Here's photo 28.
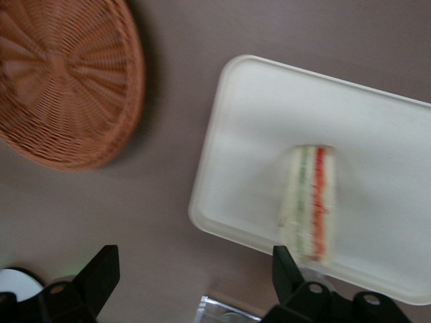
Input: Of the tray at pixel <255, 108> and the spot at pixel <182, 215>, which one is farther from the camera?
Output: spot at pixel <182, 215>
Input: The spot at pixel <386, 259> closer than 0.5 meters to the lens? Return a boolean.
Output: True
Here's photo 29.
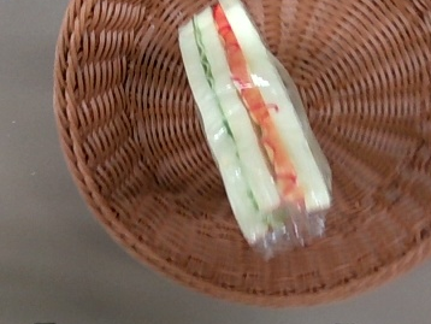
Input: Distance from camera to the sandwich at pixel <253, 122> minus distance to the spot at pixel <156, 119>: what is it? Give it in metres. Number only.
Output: -0.088
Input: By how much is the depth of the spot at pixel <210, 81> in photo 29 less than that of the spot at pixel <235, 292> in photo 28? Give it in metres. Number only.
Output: 0.180
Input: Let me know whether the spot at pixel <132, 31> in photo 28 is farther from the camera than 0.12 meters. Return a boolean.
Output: True
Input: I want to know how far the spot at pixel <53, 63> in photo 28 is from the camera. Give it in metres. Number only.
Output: 0.370
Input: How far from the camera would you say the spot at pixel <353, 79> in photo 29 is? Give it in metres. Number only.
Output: 0.321
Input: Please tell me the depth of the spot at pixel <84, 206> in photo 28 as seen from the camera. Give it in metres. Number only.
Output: 0.471
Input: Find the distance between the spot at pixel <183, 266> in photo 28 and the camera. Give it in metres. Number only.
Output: 0.465
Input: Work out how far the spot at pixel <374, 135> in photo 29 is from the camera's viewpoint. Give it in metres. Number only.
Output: 0.337
